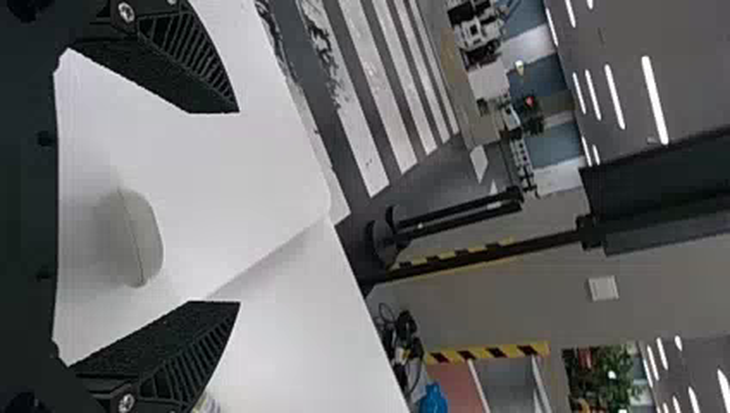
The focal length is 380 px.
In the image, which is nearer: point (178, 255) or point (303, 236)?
point (178, 255)

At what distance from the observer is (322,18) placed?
2.566 metres

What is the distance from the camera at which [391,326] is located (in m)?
2.231

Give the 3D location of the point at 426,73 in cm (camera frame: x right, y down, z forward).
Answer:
(73.6, -176.1, 498.1)

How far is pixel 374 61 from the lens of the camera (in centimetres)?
325.9

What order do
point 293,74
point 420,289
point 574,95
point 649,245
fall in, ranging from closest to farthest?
point 649,245
point 293,74
point 420,289
point 574,95

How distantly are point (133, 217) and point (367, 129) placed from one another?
250.9 centimetres

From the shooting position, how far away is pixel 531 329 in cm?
216.4

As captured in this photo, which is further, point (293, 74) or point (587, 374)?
point (587, 374)

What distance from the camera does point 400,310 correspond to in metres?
2.443

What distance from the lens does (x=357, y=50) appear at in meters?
2.979

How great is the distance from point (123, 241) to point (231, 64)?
26.9cm

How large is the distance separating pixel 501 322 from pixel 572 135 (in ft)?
42.943

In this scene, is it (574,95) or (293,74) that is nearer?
(293,74)

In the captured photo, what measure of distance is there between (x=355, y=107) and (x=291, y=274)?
227.6 cm

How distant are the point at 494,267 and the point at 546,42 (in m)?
13.282

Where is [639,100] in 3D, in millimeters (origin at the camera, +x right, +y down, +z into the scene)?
(4248, -1651, 5859)

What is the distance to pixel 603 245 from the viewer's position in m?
1.227

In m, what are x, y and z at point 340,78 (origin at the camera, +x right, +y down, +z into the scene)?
(-0.212, -0.869, 2.560)

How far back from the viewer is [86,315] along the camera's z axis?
0.873ft

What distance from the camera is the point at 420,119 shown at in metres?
4.112

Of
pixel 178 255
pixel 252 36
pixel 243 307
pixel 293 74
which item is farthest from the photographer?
pixel 293 74

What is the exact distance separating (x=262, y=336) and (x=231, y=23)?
1.335ft
